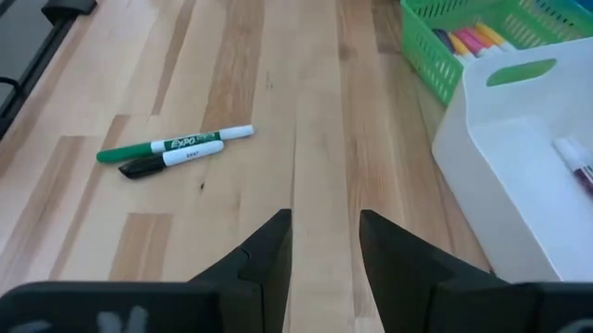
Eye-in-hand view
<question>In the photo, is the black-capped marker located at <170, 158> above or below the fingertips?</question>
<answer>above</answer>
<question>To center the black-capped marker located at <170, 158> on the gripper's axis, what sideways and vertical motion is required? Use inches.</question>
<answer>4.6 in left and 1.0 in down</answer>
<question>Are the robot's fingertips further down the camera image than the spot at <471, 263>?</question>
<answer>no</answer>
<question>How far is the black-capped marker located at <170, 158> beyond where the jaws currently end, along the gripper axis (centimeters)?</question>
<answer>14.4 cm</answer>
